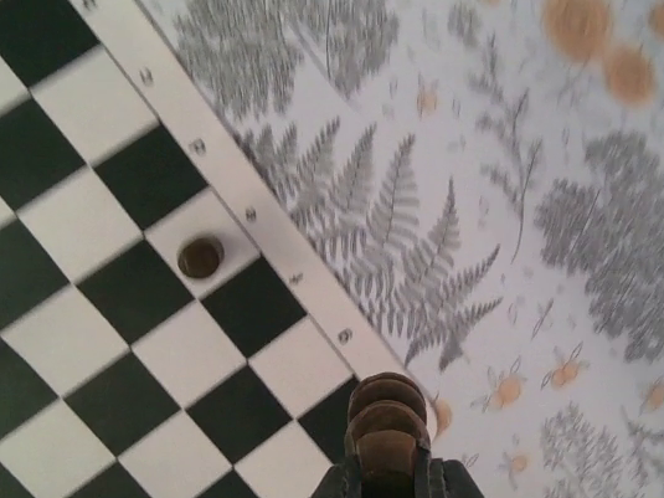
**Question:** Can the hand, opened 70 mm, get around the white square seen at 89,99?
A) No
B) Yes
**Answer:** B)

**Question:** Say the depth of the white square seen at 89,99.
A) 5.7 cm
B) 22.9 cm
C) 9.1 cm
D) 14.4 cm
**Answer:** B)

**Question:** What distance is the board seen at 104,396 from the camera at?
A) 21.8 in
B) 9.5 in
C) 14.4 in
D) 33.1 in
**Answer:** B)

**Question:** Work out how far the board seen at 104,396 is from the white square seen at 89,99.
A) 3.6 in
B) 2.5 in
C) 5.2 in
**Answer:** C)

